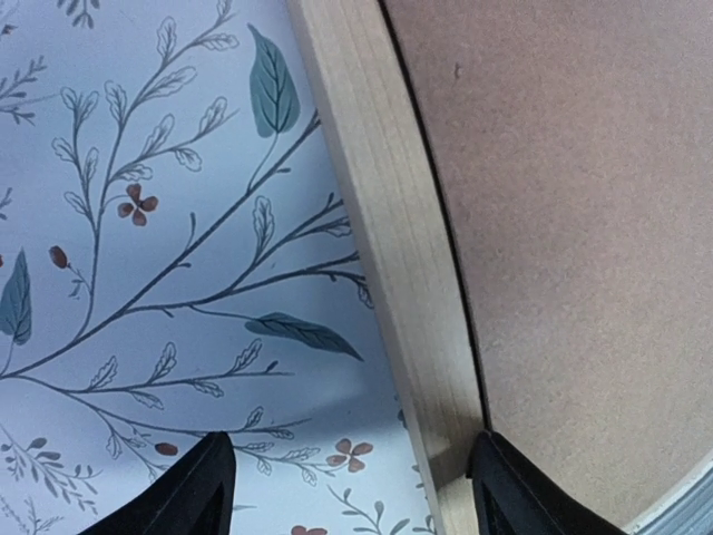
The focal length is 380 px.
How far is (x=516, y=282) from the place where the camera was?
0.322ft

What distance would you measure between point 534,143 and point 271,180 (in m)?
0.074

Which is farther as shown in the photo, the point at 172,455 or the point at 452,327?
the point at 172,455

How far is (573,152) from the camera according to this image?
0.319 feet

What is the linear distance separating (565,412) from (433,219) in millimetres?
84

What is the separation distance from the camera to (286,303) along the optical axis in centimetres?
10.6

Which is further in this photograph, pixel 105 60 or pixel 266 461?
pixel 266 461

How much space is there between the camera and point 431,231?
82 mm

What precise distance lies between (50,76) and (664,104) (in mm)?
215

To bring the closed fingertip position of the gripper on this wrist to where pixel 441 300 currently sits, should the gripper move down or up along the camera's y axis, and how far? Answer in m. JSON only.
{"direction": "up", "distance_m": 0.043}

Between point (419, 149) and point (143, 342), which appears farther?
point (143, 342)

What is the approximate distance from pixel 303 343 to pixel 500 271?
0.059 m

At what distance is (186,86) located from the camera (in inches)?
3.67

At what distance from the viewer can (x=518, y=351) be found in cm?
10.0

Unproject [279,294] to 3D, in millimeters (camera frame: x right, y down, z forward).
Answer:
(-21, 9, 105)

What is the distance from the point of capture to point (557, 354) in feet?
0.338

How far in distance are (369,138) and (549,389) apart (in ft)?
0.303

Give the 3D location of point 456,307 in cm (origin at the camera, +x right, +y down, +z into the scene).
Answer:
(2.4, 1.0, 8.6)

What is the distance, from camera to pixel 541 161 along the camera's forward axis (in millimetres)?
96

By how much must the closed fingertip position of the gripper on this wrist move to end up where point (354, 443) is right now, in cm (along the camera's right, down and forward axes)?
(0.0, 0.8, 2.2)

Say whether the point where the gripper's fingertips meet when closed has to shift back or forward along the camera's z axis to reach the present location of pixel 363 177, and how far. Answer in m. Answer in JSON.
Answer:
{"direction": "back", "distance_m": 0.017}

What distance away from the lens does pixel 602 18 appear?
9.3 centimetres

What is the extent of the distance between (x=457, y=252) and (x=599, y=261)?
0.051m

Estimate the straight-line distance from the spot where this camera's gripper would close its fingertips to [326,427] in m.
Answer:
0.022

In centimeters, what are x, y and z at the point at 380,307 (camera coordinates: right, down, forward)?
(0.7, 1.1, 9.3)
